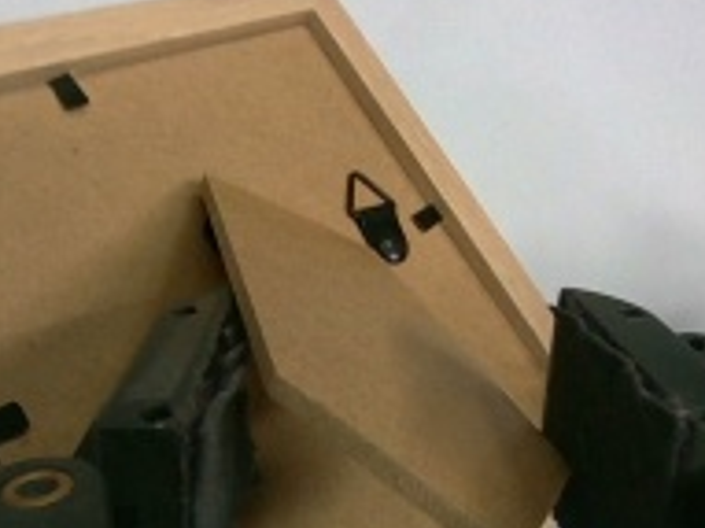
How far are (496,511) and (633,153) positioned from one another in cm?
22.8

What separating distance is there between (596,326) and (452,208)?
78 mm

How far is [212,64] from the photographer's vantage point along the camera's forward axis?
0.512 ft

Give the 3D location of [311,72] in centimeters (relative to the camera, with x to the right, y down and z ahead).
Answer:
(-0.9, -4.0, 17.0)

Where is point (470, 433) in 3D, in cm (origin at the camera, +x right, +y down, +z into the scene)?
(1.3, 1.9, 9.0)

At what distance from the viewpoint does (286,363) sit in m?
0.082

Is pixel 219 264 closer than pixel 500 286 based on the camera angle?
Yes

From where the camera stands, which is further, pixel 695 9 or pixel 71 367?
pixel 695 9

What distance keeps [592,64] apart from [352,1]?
0.104 m

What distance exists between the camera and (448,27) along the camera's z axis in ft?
0.840

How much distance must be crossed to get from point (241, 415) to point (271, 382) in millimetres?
12

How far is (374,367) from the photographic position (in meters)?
0.093

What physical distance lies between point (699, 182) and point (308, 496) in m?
0.229

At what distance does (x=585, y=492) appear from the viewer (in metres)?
0.091

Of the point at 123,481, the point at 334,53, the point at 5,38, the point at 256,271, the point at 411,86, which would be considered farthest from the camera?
the point at 411,86

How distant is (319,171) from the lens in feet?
0.519

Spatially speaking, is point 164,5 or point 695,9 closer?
point 164,5

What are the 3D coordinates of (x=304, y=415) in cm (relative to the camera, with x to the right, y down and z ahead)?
(-0.5, 1.5, 7.9)

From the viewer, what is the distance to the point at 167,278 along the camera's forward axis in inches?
4.99

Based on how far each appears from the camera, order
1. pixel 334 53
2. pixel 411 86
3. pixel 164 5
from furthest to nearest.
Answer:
pixel 411 86 → pixel 334 53 → pixel 164 5

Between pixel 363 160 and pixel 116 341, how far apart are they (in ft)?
0.225

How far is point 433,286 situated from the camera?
0.161 meters

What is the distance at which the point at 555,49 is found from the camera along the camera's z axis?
286 millimetres
